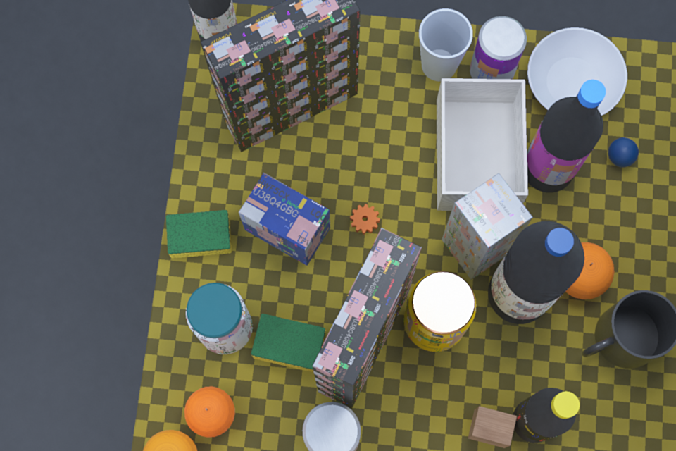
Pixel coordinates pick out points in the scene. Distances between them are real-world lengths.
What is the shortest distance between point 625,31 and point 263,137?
3.415 ft

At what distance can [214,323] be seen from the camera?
4.628ft

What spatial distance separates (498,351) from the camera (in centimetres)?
154.2

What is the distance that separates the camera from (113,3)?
2.336 metres

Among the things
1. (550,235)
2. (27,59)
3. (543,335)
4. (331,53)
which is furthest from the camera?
(27,59)

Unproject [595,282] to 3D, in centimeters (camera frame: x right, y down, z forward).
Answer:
(34.8, 7.8, 149.8)

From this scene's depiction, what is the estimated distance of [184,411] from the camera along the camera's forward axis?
4.876 ft

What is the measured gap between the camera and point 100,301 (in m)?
2.175

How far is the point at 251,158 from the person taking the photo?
161.5 centimetres

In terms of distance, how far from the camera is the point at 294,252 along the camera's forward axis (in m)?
1.535

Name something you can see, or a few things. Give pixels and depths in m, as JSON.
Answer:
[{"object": "box", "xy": [284, 66], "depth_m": 1.409}, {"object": "cup", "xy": [443, 41], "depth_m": 1.628}]

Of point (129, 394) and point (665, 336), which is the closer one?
point (665, 336)

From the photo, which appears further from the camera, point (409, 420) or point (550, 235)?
point (409, 420)

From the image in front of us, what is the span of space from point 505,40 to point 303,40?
12.57 inches

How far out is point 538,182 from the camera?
1.570 meters

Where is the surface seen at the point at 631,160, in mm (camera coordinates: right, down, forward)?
(417, -93, 1575)

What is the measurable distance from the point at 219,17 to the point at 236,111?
16.6 centimetres

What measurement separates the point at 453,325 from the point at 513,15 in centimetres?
110.2
